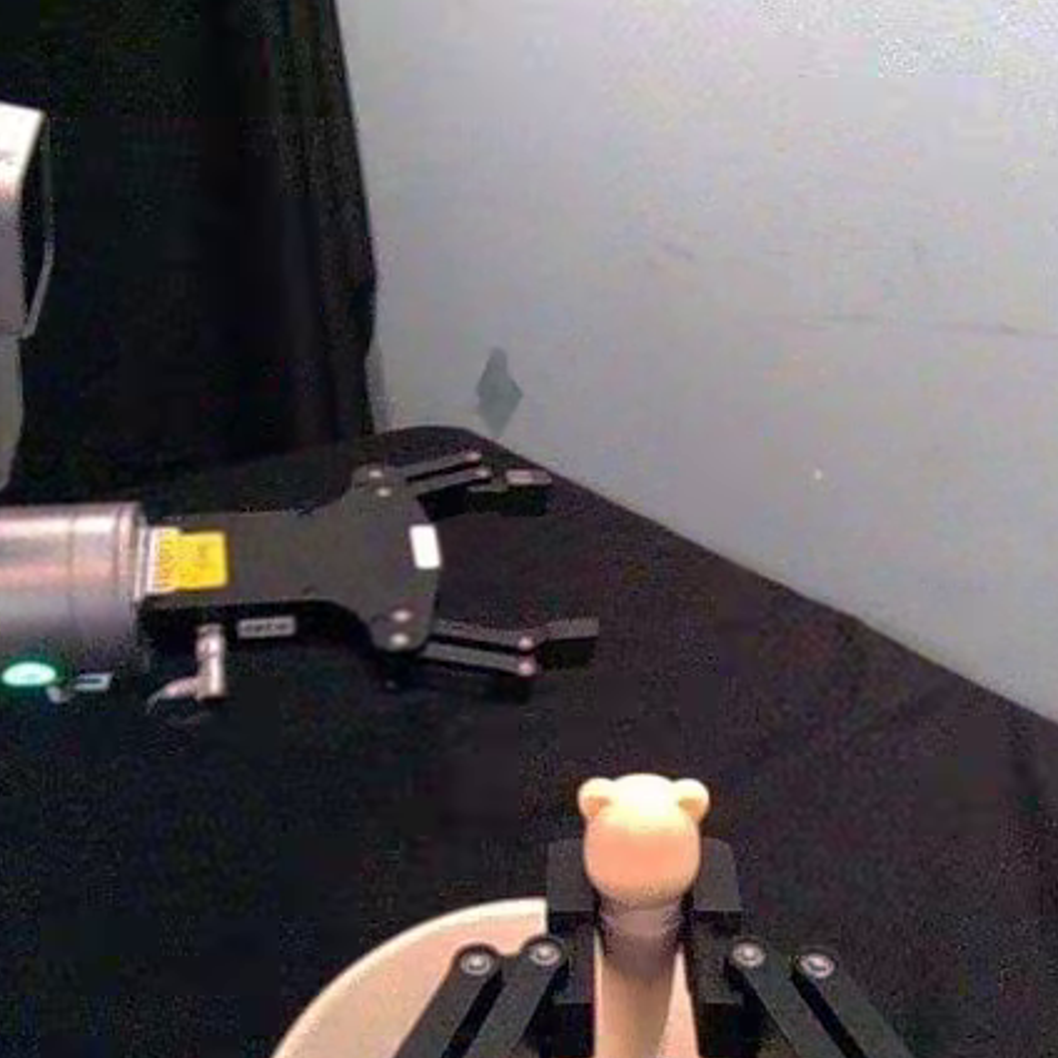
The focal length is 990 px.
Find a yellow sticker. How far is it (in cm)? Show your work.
Pixel: (185, 557)
Edge pixels: (150, 561), (225, 561)
Span in pixels = 225 - 150 = 75 px
True span ≈ 2.3 cm
Depth = focal length · true span / span in pixels = 990 · 2.3 / 75 = 30.4 cm
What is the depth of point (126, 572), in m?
0.306
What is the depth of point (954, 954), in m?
0.347
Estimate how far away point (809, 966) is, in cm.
13.1
